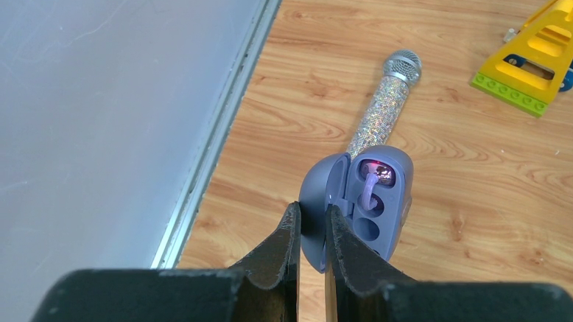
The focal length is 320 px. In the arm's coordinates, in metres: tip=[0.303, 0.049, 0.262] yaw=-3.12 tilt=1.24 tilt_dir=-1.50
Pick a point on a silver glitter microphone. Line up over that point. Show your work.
Silver glitter microphone: pixel (402, 65)
Spot straight below the gripper: (342, 260)
Error right in the picture ~ 0.083 m
Error up in the picture ~ 0.233 m
Picture right, in the arm's axes = (cos(yaw), sin(yaw)) = (cos(-3.12), sin(-3.12)) = (-1.000, -0.022)
Picture up, in the arm's axes = (-sin(yaw), cos(yaw)) = (0.022, -1.000)
Move = error right * picture right + error up * picture up = 0.083 * (-1.000, -0.022) + 0.233 * (0.022, -1.000) = (-0.078, -0.235) m
Goal = tip + move = (0.303, 0.049) + (-0.078, -0.235) = (0.225, -0.186) m
Distance to move = sqrt((-0.078)**2 + (-0.235)**2) = 0.248 m
Lined up to begin with (within 0.02 m)? 0.248 >= 0.02, so no
